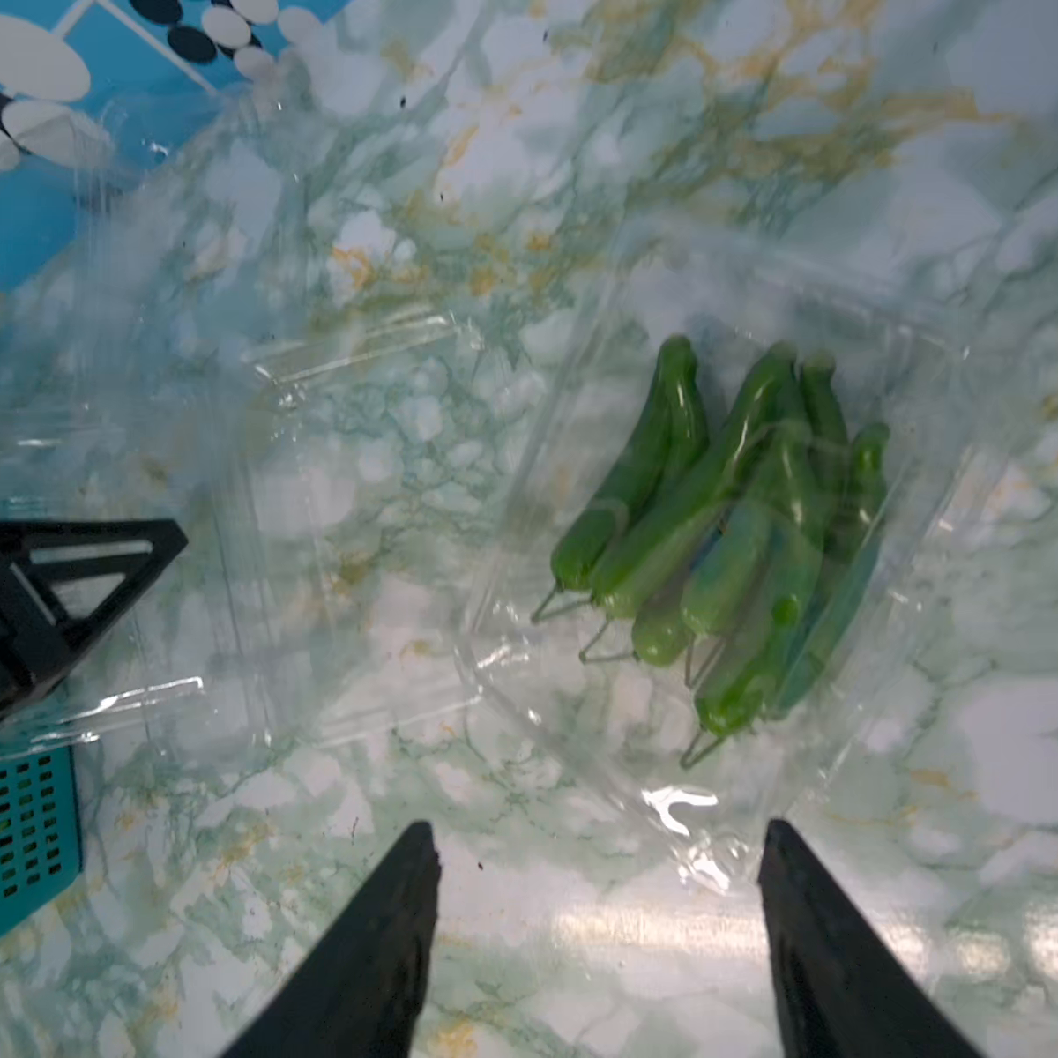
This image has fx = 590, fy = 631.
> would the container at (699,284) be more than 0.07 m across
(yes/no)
Yes.
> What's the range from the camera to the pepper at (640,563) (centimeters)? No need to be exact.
20 cm.
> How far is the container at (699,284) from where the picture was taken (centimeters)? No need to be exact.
23 cm.
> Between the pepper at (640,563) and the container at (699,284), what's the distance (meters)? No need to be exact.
0.11 m.
